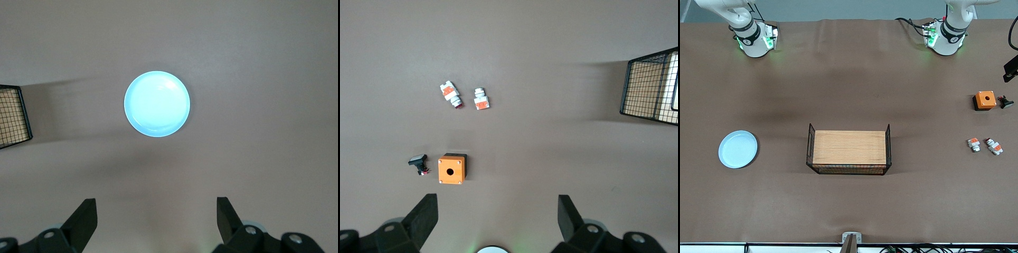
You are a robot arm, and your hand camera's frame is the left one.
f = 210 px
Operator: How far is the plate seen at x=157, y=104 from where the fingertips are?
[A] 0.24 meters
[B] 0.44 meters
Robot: [B] 0.44 meters
